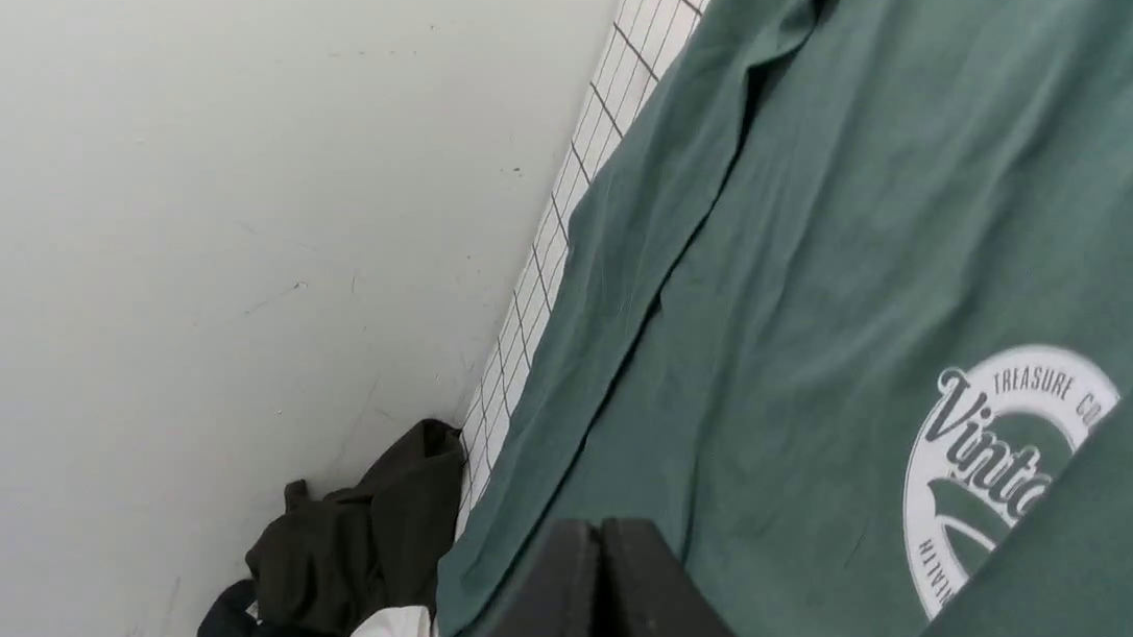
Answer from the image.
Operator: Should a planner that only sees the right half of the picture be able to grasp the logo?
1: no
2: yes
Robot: 2
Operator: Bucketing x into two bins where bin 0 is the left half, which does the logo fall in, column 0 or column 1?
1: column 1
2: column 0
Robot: 1
